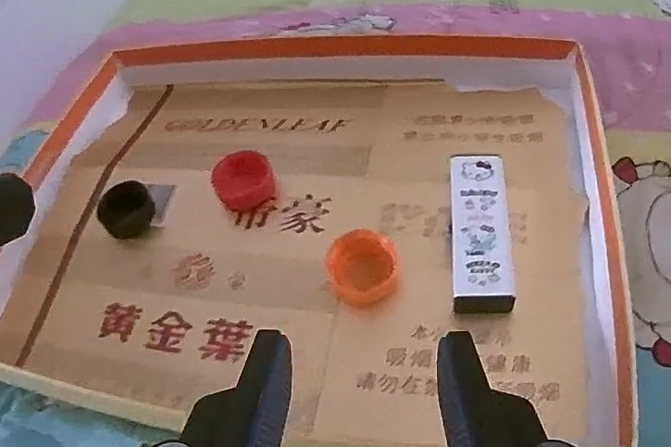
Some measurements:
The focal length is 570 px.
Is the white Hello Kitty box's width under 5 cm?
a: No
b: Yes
b: Yes

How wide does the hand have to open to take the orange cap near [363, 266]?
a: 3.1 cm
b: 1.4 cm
a: 3.1 cm

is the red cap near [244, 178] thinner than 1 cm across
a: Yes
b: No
b: No

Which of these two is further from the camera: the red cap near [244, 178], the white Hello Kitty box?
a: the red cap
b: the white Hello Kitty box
a: the red cap

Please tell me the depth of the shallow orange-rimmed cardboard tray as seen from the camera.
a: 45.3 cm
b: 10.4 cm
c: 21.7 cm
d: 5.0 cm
c: 21.7 cm

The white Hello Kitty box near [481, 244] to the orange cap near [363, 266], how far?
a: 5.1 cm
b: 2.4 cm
a: 5.1 cm

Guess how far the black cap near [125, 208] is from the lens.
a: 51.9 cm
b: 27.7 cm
b: 27.7 cm

